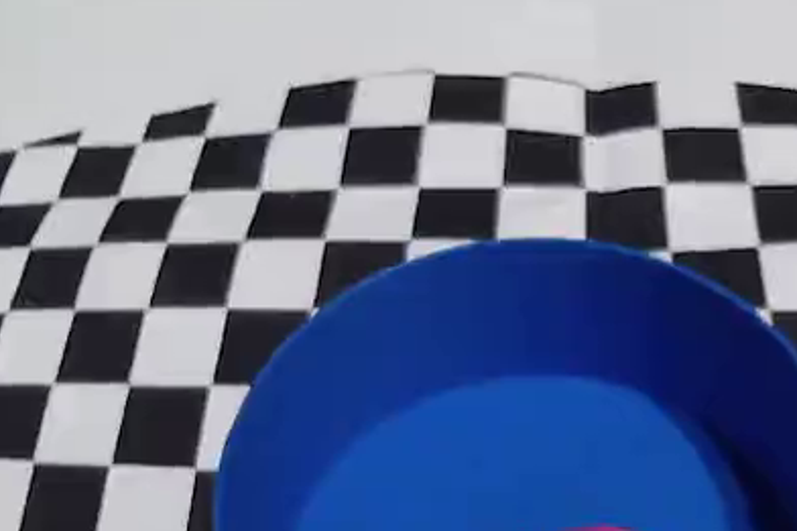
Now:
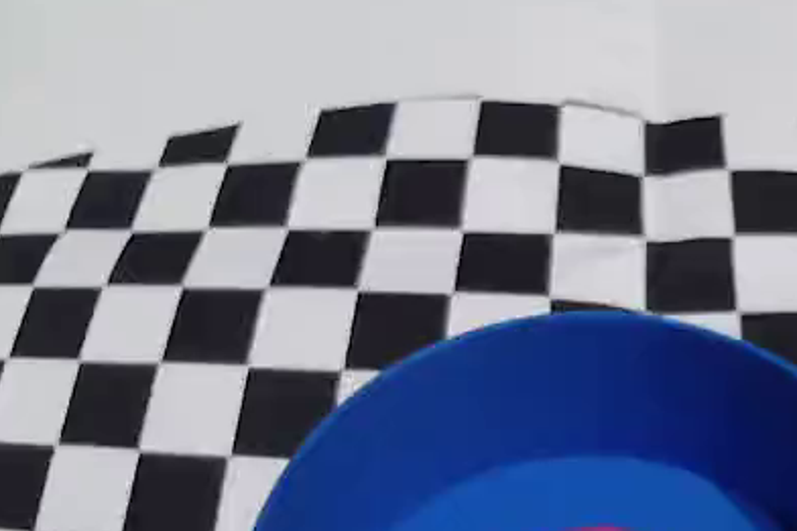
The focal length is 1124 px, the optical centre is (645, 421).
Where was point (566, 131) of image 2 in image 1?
[512, 99]
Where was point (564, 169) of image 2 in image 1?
[510, 132]
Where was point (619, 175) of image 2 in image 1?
[560, 136]
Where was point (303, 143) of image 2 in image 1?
[274, 116]
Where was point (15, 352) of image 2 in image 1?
[14, 306]
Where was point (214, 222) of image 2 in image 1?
[194, 187]
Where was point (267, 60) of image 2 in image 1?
[241, 44]
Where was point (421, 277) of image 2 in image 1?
[382, 227]
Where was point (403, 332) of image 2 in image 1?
[366, 275]
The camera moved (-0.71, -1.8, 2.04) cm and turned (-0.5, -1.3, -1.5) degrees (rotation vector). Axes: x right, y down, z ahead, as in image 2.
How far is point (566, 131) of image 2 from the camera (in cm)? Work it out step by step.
In image 1: (512, 99)
Lens distortion: too large to triangulate
Depth ≈ 25.9 cm
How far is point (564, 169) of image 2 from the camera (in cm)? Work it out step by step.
In image 1: (510, 132)
Lens distortion: too large to triangulate
Depth ≈ 25.2 cm
